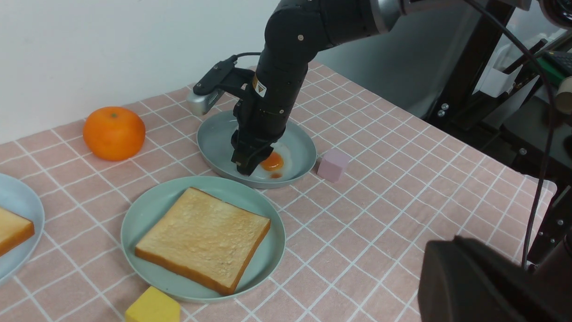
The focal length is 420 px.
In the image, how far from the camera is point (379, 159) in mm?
725

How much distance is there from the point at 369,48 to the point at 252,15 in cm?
45.3

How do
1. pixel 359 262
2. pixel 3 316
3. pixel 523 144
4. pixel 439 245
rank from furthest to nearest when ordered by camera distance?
1. pixel 523 144
2. pixel 359 262
3. pixel 3 316
4. pixel 439 245

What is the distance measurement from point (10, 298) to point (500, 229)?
63.8 centimetres

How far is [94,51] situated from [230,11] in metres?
0.248

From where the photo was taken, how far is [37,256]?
444 mm

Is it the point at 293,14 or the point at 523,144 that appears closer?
the point at 293,14

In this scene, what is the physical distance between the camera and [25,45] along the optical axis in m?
0.519

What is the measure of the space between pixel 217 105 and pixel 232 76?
0.746 ft

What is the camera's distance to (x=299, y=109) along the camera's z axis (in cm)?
79.1

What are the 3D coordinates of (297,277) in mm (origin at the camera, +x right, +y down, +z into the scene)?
(13, 136, 488)

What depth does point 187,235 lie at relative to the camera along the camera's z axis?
48.1 centimetres

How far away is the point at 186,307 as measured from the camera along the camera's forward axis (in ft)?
1.419

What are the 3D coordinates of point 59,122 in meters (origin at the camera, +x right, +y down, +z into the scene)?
(-0.325, -0.055, 0.611)

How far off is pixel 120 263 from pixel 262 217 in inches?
6.66

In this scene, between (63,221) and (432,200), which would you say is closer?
(63,221)

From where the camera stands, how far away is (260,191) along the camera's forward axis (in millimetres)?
587

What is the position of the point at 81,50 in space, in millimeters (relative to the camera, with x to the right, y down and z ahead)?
(-276, -149, 574)

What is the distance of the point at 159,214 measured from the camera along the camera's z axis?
0.515m

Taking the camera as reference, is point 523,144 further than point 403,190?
Yes

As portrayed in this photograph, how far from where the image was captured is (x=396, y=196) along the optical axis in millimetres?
649

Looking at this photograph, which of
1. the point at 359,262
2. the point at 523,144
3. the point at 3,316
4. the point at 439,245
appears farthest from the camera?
the point at 523,144

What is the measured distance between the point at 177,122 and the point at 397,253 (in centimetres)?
38.8
